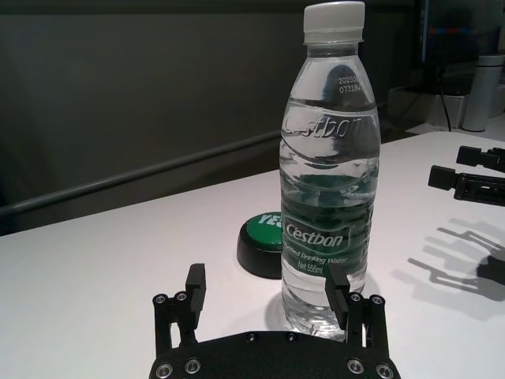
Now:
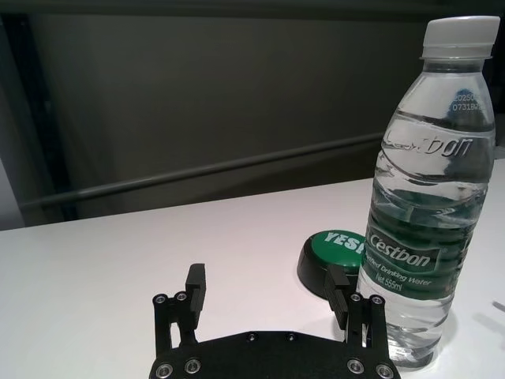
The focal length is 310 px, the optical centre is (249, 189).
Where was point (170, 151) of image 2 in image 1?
[111, 152]
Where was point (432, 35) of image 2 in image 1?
[310, 21]
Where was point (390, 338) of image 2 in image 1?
[320, 313]
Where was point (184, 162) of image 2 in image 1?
[129, 161]
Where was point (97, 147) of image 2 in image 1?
[29, 157]
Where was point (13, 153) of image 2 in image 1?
out of view
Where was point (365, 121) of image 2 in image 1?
hidden
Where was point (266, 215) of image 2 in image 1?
[209, 207]
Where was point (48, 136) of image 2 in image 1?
out of view
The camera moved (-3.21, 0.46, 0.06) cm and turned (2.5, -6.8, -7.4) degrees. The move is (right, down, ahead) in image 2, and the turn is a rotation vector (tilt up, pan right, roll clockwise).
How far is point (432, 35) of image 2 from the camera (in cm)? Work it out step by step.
Same point in image 1: (310, 21)
Lens distortion: small
Without the rotation = (310, 21) rotated by (-2.5, 6.8, 7.4) degrees = (368, 44)
Parallax in x = 368 - 432 = -64 px
Pixels from centre = 368 - 249 = 119 px
Depth = (focal length · move right - pixels from centre · move ahead) / parallax = (310 · (-3.21) - 119 · 0.06) / (-64) = (-995.1 - 7.14) / (-64) = -1002.24 / (-64) = 15.7 cm
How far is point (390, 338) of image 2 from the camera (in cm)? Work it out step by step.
Same point in image 1: (320, 313)
Lens distortion: small
Without the rotation = (320, 313) rotated by (-2.5, 6.8, 7.4) degrees = (343, 344)
Parallax in x = 343 - 390 = -47 px
Pixels from centre = 343 - 249 = 94 px
Depth = (focal length · move right - pixels from centre · move ahead) / parallax = (310 · (-3.21) - 94 · 0.06) / (-47) = (-995.1 - 5.64) / (-47) = -1000.74 / (-47) = 21.3 cm
